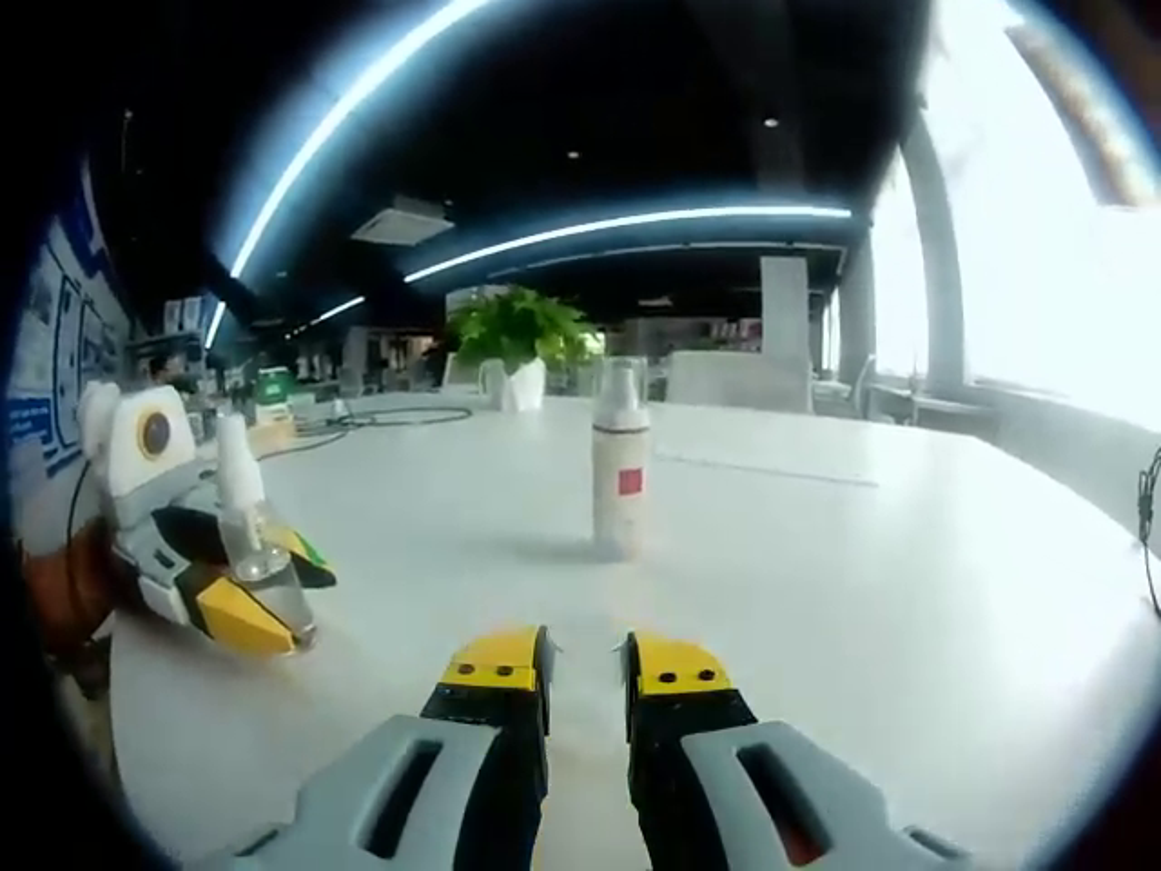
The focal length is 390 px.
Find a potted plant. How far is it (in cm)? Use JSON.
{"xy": [514, 334], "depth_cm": 82.2}
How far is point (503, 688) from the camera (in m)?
0.068
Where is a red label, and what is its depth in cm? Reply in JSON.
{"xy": [630, 479], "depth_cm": 21.8}
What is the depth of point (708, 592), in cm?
19.2
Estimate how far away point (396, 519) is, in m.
0.282
